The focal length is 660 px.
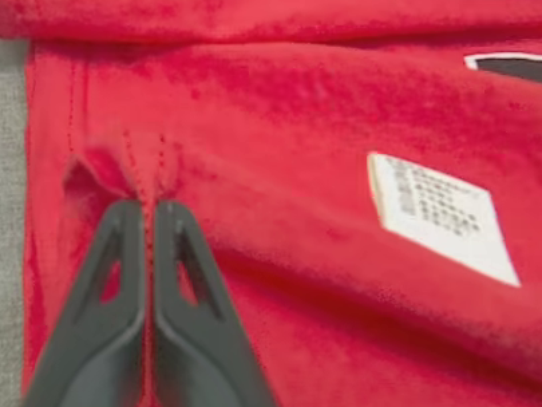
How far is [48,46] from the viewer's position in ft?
0.64

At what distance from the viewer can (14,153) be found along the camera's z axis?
174 millimetres

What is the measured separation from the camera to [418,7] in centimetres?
23.2

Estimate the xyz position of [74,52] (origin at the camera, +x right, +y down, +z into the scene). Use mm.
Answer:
(-60, -47, 196)

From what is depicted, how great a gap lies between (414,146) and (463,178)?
16mm

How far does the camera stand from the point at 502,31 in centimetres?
23.5

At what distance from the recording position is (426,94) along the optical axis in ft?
0.65

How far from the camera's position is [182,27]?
0.659 feet

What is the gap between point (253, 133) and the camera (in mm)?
186

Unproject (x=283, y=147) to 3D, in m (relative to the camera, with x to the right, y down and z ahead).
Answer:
(0.003, -0.015, 0.182)

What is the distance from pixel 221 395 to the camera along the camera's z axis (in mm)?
72

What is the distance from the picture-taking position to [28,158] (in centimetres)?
16.9

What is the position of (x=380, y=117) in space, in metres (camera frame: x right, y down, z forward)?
(0.030, -0.025, 0.197)
